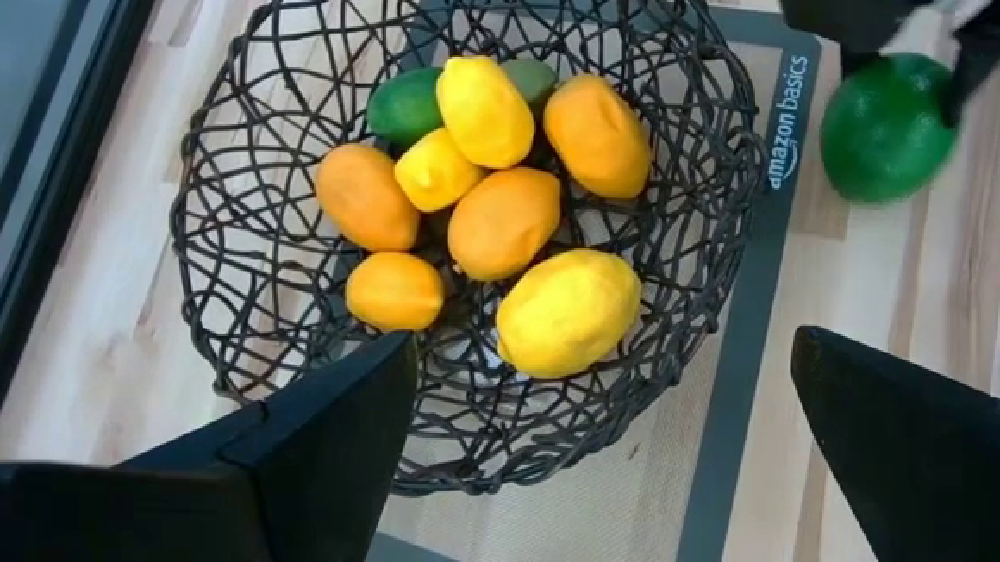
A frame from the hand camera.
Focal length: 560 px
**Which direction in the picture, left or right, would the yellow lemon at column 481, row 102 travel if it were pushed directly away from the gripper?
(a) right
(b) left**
b

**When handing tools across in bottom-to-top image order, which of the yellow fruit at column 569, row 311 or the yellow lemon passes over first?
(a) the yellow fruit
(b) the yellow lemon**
a

